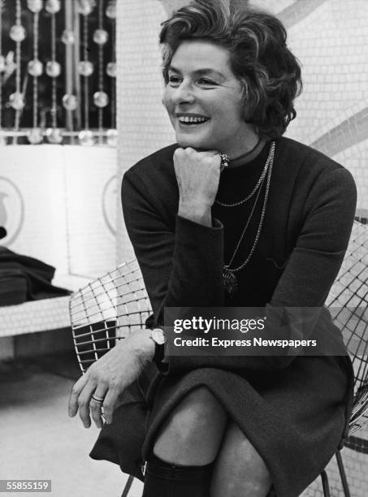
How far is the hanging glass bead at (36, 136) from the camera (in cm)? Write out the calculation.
Edges: (35, 128), (35, 144)
Physical span ≈ 9.7 cm
Span in pixels = 144 - 128 = 16 px
Focal length ≈ 790 px
Depth = focal length * physical span / span in pixels = 790 * 9.7 / 16 = 478.9 cm
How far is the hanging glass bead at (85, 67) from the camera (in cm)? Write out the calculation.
Edges: (85, 60), (85, 76)
Physical span ≈ 10.1 cm
Span in pixels = 76 - 60 = 16 px
Depth = focal length * physical span / span in pixels = 790 * 10.1 / 16 = 498.7 cm
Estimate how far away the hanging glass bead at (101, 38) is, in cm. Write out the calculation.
Edges: (100, 28), (100, 45)
Physical span ≈ 10.1 cm
Span in pixels = 45 - 28 = 17 px
Depth = focal length * physical span / span in pixels = 790 * 10.1 / 17 = 469.4 cm
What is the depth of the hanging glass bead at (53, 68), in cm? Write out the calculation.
Edges: (53, 60), (53, 78)
Physical span ≈ 10.4 cm
Span in pixels = 78 - 60 = 18 px
Depth = focal length * physical span / span in pixels = 790 * 10.4 / 18 = 456.4 cm
